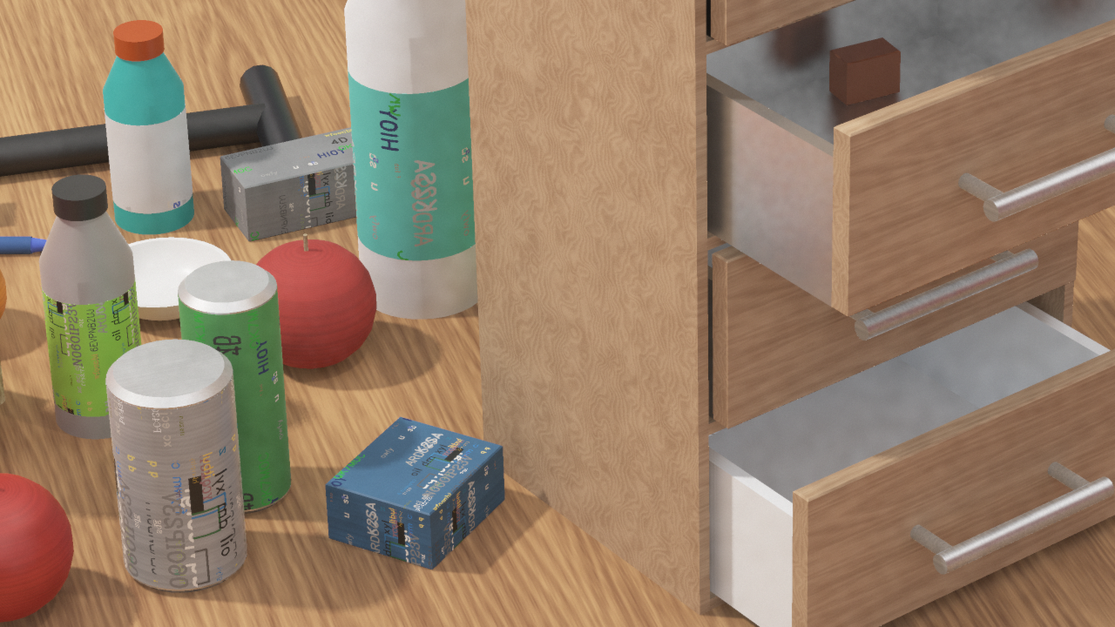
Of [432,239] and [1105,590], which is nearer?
[1105,590]

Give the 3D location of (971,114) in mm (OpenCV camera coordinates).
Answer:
(196, -94, 1831)

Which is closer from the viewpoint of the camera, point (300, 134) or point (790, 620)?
point (790, 620)

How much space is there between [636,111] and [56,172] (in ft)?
2.141

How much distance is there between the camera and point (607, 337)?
2.002 metres

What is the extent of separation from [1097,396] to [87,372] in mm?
562

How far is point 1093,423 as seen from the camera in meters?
2.030

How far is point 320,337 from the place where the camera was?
2.202 meters

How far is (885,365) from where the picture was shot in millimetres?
2209

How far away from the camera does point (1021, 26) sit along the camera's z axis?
79.78 inches

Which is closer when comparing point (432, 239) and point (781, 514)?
point (781, 514)

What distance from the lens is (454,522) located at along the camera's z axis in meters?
2.068

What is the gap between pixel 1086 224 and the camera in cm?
236.4

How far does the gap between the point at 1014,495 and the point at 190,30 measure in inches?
32.86

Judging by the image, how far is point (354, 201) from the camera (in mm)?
2388

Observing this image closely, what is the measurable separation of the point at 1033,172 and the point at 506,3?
291 mm

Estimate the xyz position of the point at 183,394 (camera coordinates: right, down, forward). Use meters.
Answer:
(-0.193, 0.041, 1.987)
